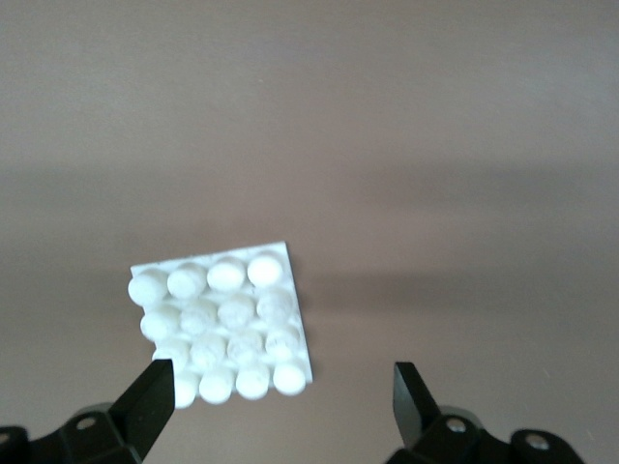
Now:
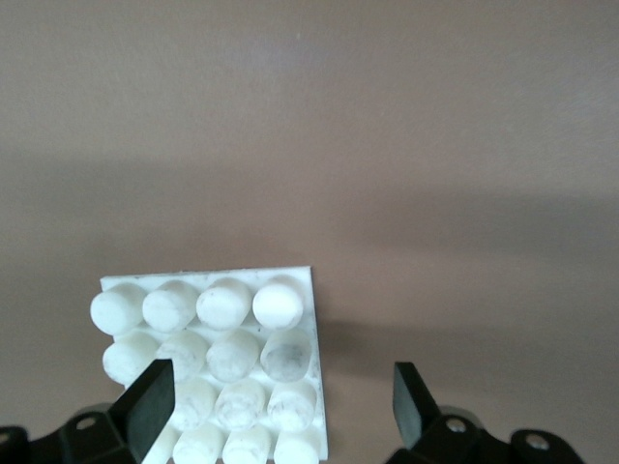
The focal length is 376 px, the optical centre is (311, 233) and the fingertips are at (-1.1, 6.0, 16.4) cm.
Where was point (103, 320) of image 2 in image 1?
[138, 297]
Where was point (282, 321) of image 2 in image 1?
[270, 282]
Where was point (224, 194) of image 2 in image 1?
[218, 195]
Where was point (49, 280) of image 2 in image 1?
[89, 272]
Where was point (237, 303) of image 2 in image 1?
[236, 272]
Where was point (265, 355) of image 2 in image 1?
[260, 307]
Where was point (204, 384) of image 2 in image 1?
[217, 336]
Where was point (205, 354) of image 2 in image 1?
[216, 312]
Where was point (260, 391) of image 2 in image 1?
[258, 336]
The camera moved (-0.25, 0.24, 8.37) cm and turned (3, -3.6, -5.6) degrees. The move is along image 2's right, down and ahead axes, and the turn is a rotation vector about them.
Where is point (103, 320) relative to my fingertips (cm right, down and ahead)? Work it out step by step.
In image 1: (138, 297)
Lens distortion: small
Corrected for the turn = (138, 297) rotated by (-3, 3.6, 5.6) degrees = (158, 300)
Shift in x = 158 - 103 = 55 px
Pixels from centre = 158 - 311 = -153 px
Depth = (focal length · move right - pixels from centre · move ahead) / shift = (376 · (-0.25) - (-153) · 8.37) / 55 = (-94 - (-1280.61)) / 55 = 1186.61 / 55 = 21.6 cm
Right of the camera ≈ -12.1 cm
Down from the camera ≈ 5.1 cm
Offset = (right, down, depth) - fingertips = (-12.1, 5.1, 21.6) - (-1.1, 6.0, 16.4) = (-11.0, -0.9, 5.2) cm
Between the fingers? no
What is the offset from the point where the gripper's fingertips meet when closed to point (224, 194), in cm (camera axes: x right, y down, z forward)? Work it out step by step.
In image 1: (218, 195)
Lens distortion: small
Corrected for the turn = (218, 195) rotated by (-3, 3.6, 5.6) degrees = (246, 208)
Shift in x = 246 - 224 = 22 px
Pixels from centre = 246 - 311 = -65 px
Depth = (focal length · move right - pixels from centre · move ahead) / shift = (376 · (-0.25) - (-65) · 8.37) / 22 = (-94 - (-544.05)) / 22 = 450.05 / 22 = 20.5 cm
Right of the camera = (x - centre x) · depth / focal length = (224 - 311) · 20.5 / 376 = -4.7 cm
Down from the camera = (y - centre y) · depth / focal length = (194 - 233) · 20.5 / 376 = -2.1 cm
Offset = (right, down, depth) - fingertips = (-4.7, -2.1, 20.5) - (-1.1, 6.0, 16.4) = (-3.6, -8.1, 4.1) cm
Between the fingers? no
